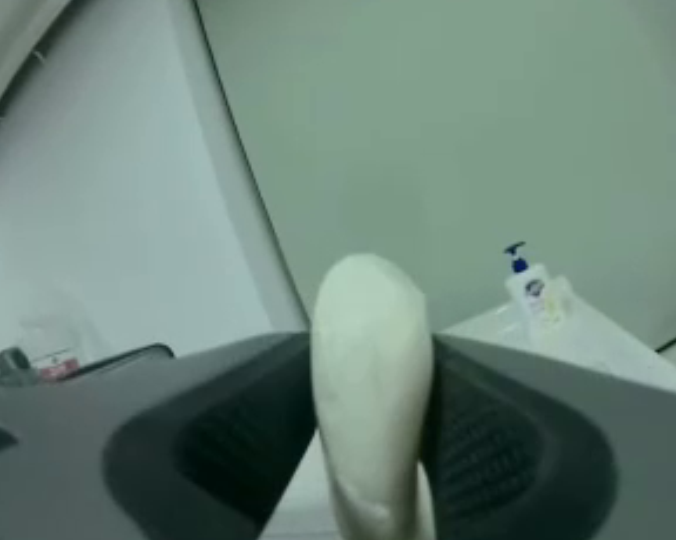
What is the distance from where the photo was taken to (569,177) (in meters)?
0.862

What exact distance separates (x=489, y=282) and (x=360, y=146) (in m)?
0.560

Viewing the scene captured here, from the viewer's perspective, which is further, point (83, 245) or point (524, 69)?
point (83, 245)

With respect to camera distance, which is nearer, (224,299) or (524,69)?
(524,69)

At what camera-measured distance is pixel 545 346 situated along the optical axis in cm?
68.3

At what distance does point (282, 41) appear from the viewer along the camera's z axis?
1.071m

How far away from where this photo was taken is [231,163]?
113.1 cm

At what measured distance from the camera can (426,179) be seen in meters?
0.995

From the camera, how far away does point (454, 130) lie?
942 millimetres

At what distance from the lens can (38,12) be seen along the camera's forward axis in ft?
3.690

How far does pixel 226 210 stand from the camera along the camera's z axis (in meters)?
1.052

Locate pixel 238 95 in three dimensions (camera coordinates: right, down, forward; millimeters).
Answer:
(-378, -620, 1162)

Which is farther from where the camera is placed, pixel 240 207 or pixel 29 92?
pixel 29 92

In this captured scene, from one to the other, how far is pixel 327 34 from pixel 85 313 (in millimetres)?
1523

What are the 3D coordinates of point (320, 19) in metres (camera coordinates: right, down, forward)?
(-0.071, -0.849, 1.014)

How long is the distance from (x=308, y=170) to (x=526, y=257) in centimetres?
71.6

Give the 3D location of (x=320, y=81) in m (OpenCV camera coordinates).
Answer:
(-0.064, -0.614, 1.050)

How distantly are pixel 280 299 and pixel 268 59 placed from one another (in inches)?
32.78

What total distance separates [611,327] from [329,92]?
0.993m

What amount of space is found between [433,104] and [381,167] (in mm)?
251

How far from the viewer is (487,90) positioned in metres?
0.889
